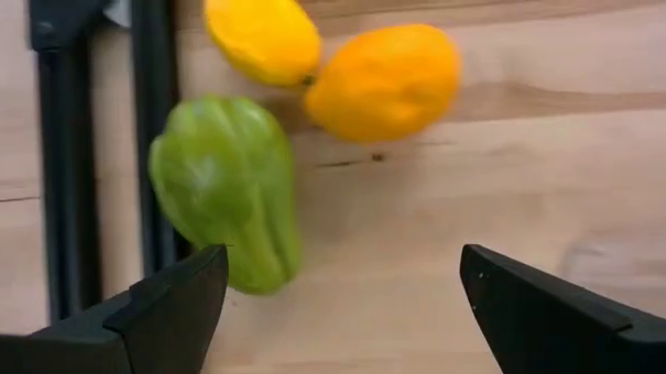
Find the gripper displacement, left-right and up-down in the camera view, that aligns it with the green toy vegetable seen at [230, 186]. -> 0.047 meters left / 0.008 meters up
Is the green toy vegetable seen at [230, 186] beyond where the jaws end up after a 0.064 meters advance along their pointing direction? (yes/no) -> No
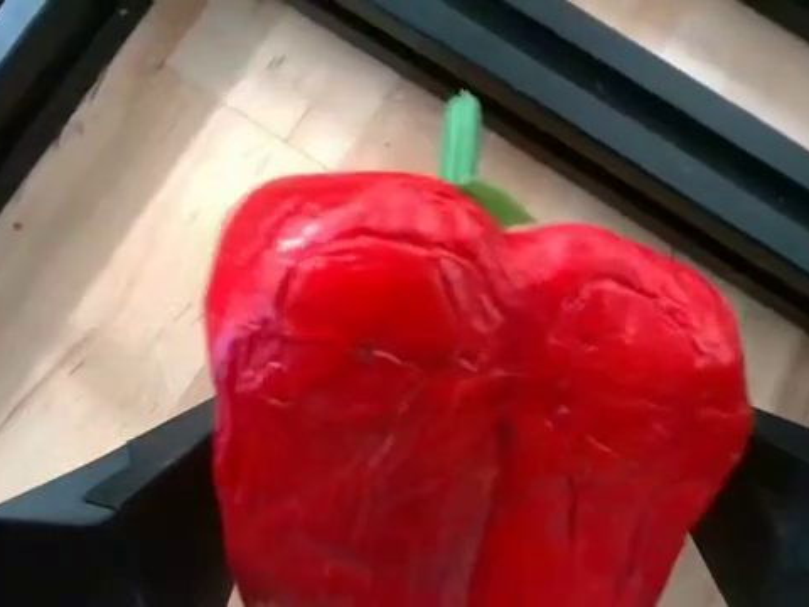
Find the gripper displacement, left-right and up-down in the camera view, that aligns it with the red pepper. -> 0.004 meters left / 0.021 meters up
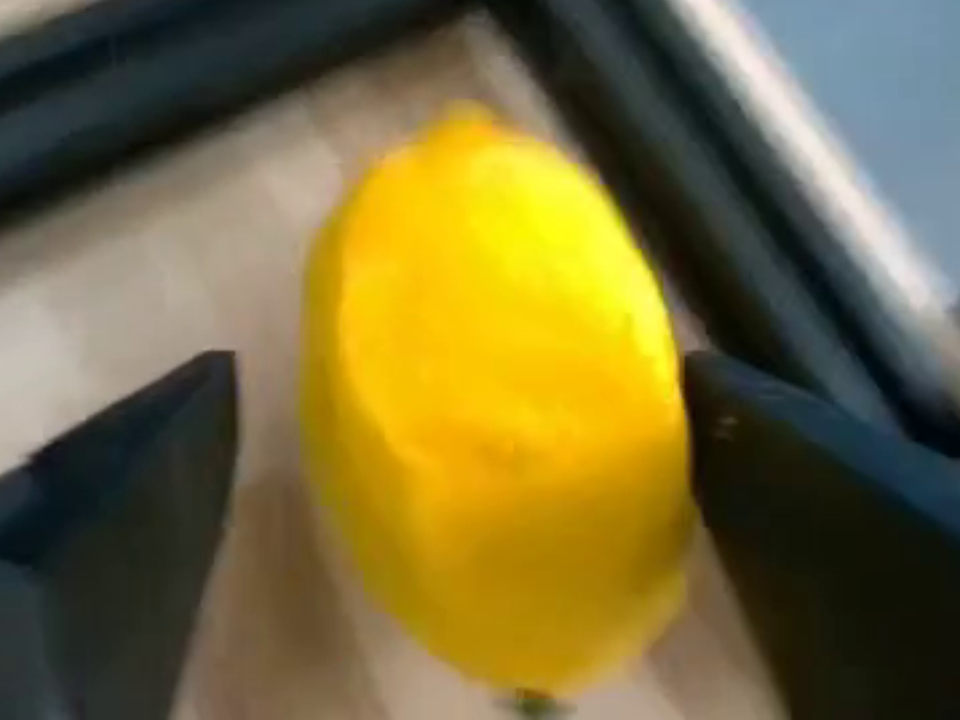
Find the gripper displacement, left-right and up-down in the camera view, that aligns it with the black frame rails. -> 0.046 meters left / 0.039 meters up
